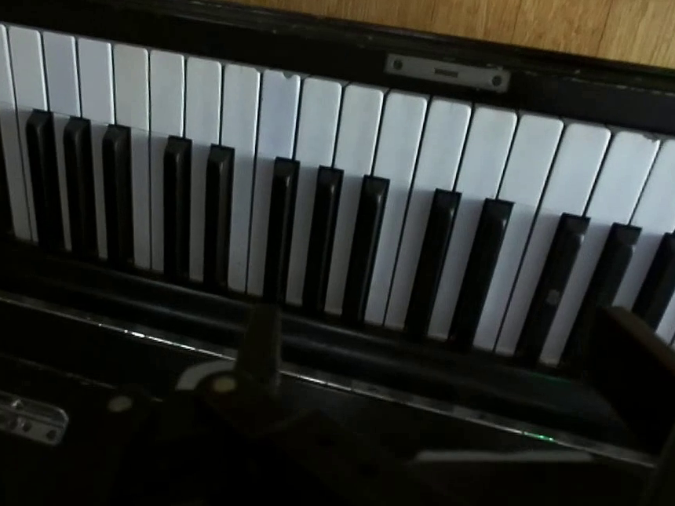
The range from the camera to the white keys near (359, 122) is thirty-two centimetres.
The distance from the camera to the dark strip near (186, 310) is thirty-seven centimetres.
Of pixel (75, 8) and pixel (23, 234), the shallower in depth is pixel (75, 8).
